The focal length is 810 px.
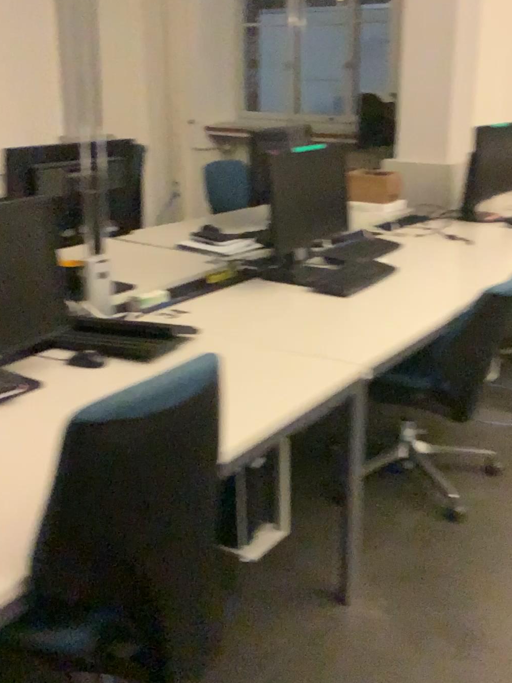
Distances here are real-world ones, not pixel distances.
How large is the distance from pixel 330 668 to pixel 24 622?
0.91m

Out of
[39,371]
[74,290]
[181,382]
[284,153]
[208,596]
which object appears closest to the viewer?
[181,382]

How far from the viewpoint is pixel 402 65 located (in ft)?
15.1

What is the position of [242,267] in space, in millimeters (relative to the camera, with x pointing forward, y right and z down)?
(3110, -53, -286)

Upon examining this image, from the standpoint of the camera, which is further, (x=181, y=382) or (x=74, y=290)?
(x=74, y=290)

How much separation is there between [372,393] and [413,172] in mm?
1835

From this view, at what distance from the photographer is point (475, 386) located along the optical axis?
12.1ft

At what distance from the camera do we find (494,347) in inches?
162

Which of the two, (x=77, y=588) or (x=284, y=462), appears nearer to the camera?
(x=77, y=588)

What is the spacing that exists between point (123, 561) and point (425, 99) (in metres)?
3.89

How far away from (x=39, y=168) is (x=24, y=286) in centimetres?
67

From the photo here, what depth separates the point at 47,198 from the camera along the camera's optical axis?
2322 millimetres

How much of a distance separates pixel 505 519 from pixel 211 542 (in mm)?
1032

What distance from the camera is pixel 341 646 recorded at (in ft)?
7.15

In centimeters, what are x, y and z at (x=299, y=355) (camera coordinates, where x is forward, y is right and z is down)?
(221, 12, 4)

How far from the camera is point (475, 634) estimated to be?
7.23ft

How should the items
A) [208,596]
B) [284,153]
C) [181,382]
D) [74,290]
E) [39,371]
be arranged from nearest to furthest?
[181,382], [39,371], [208,596], [74,290], [284,153]

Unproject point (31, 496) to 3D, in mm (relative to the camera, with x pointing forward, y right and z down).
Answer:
(1508, -408, 283)

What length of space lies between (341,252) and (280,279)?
48 centimetres

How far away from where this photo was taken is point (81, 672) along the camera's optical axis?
1563mm

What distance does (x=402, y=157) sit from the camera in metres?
4.71

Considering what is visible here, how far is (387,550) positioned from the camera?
8.53 ft
